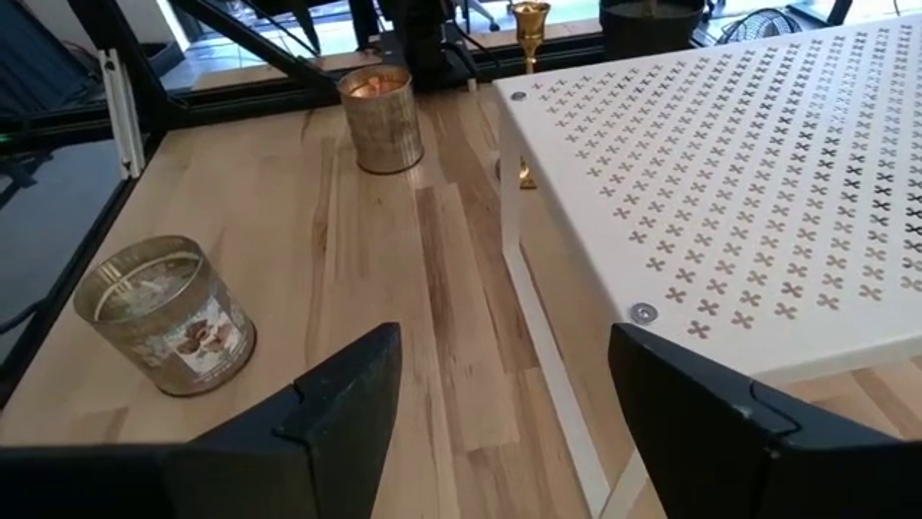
1. If the wrist rolled 180 degrees so the camera is upside down, would the ribbed metal can at column 376, row 87 show up to the left or right of the metal tin candle at column 154, row 302?
left
2. Which direction should the ribbed metal can at column 376, row 87 be pushed, toward the camera or away from the camera, so it ends up the same distance from the lens as the metal tin candle at column 154, row 302?
toward the camera
3. If you number the objects in this photo along a horizontal line so that the metal tin candle at column 154, row 302 gets a smaller number than the ribbed metal can at column 376, row 87, do you start counting from the right or left?
left
